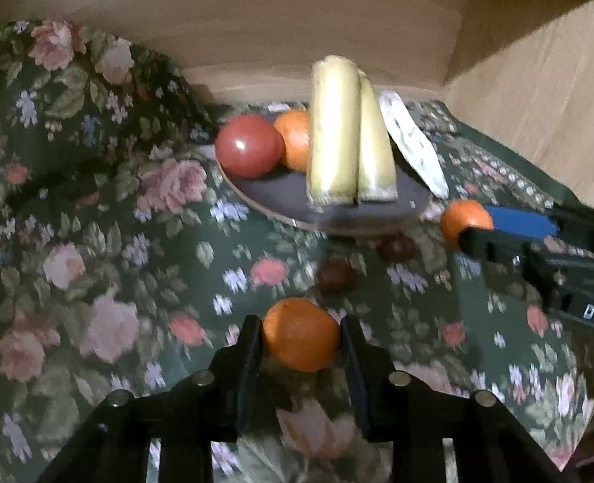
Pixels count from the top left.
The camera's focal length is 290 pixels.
[INFO] camera proximity the spot at pixel (213, 107) vs the cloth near (67, 229): the cloth near (67, 229)
[INFO] greater camera distance (the orange near (301, 335), the spot at pixel (61, 244)): the spot at pixel (61, 244)
[INFO] closer to viewer the spot at pixel (527, 131) vs the spot at pixel (75, 332): the spot at pixel (75, 332)
[INFO] the cloth near (67, 229) to the orange near (301, 335) straight line: 0.197 metres
